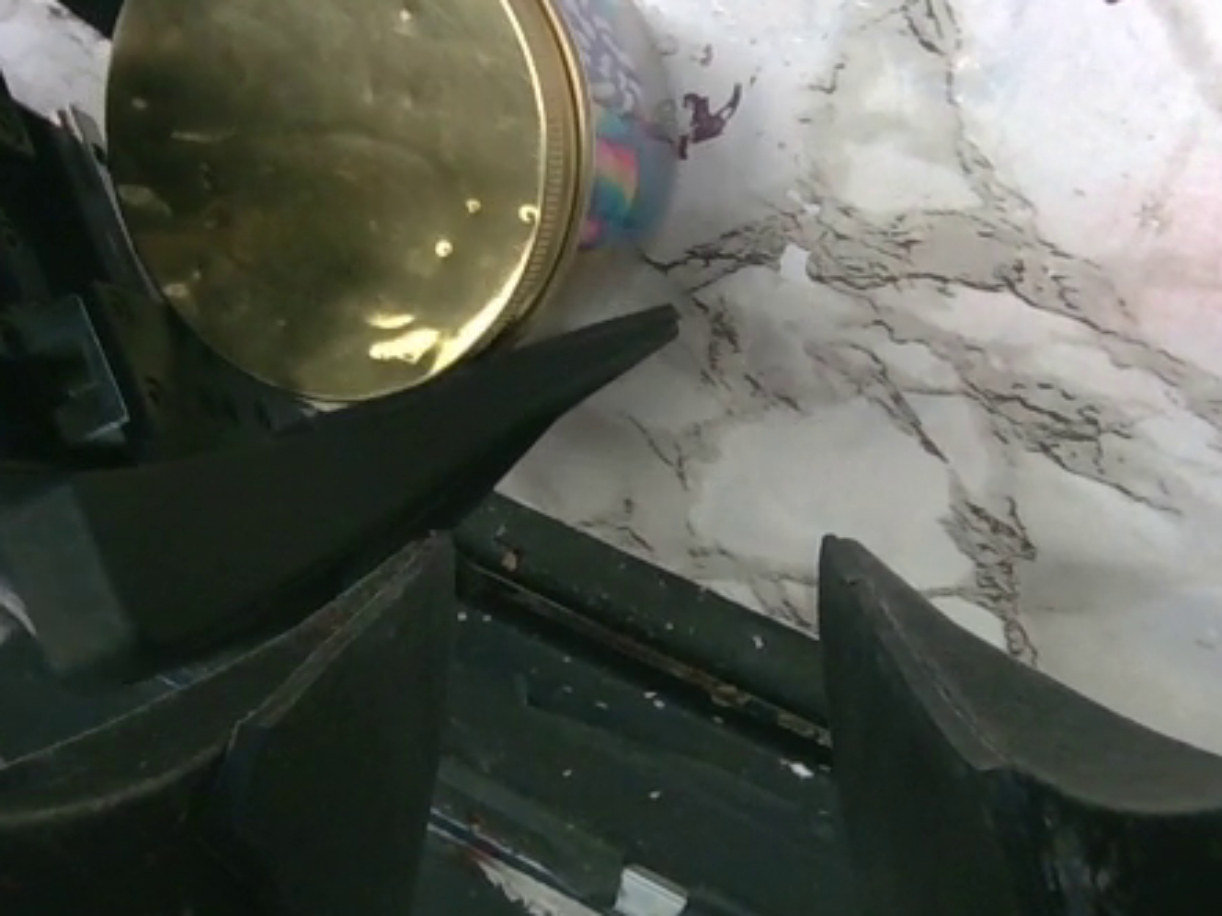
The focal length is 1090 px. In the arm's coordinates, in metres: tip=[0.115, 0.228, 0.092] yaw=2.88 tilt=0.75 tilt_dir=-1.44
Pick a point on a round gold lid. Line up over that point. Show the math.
Round gold lid: at (346, 103)
Spot straight below the gripper: (783, 451)
Gap right in the image ≈ -0.049 m
Gap up in the image ≈ 0.064 m
Image right, in the arm's axes = (cos(yaw), sin(yaw)) = (cos(2.88), sin(2.88)) = (-0.966, 0.259)
Image up, in the arm's axes = (-sin(yaw), cos(yaw)) = (-0.259, -0.966)
Move = gap right × image right + gap up × image up = -0.049 × (-0.966, 0.259) + 0.064 × (-0.259, -0.966) = (0.031, -0.075) m
New position = tip + move = (0.115, 0.228) + (0.031, -0.075) = (0.146, 0.153) m
Distance to move = √(0.031² + (-0.075)²) = 0.081 m
Lined up to begin with (within 0.02 m)? 0.081 ≥ 0.02, so no
